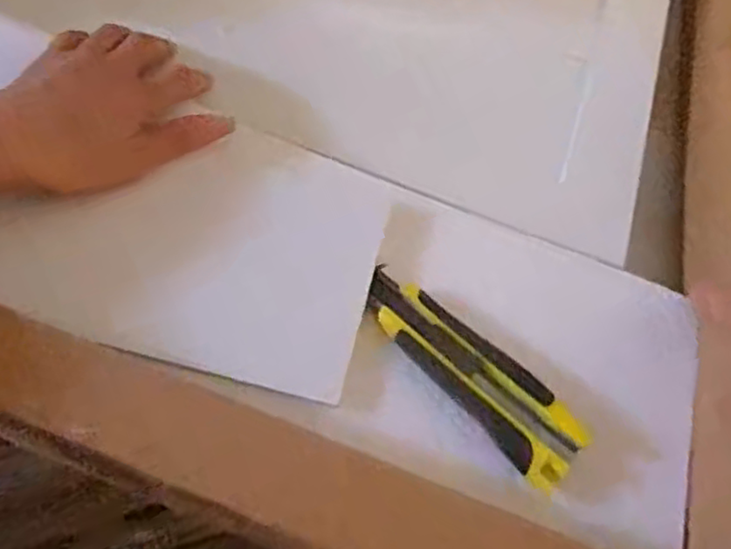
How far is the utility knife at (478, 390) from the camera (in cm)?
35.2
